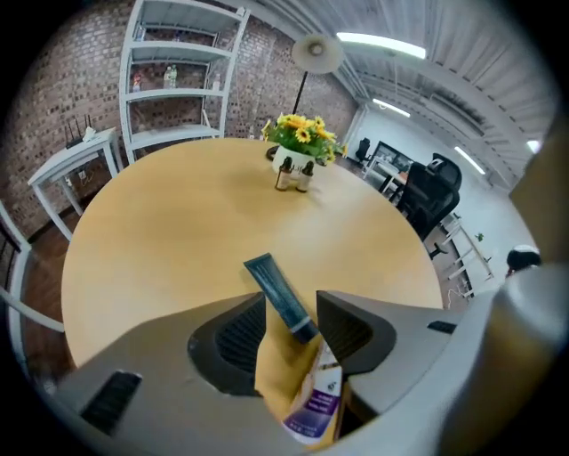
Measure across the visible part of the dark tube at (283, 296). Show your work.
Physical size ≈ 2.8 cm
Opposite edges: (272, 305), (293, 290)
Size in the image = sqrt((293 - 272)^2 + (305 - 290)^2) = 26 px
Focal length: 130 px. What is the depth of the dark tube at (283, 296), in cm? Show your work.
Distance from the camera = focal length * physical size / size in the image = 130 * 2.8 / 26 = 14.0 cm
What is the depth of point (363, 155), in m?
4.447
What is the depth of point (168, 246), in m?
0.150
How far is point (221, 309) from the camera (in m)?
0.064
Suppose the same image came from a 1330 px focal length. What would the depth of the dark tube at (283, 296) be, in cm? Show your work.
Distance from the camera = focal length * physical size / size in the image = 1330 * 2.8 / 26 = 143.2 cm
